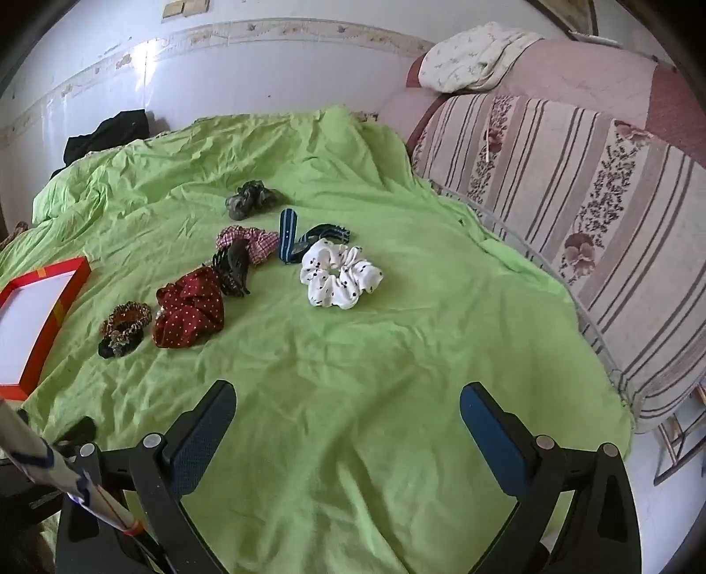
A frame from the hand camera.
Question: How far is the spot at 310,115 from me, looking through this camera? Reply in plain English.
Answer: Seen from the camera, the spot at 310,115 lies at a depth of 22.1 inches.

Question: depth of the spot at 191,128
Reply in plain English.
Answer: The distance between the lens and the spot at 191,128 is 18.4 inches.

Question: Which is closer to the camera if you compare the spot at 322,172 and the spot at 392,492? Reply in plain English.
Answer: Of the spot at 322,172 and the spot at 392,492, the shallower in depth is the spot at 392,492.

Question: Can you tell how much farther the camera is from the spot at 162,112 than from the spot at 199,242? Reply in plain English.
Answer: Relative to the spot at 199,242, the spot at 162,112 is further back by 7.8 inches.

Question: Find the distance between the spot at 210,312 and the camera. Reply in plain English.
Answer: Along the camera's viewing axis, the spot at 210,312 is 9.3 inches out.

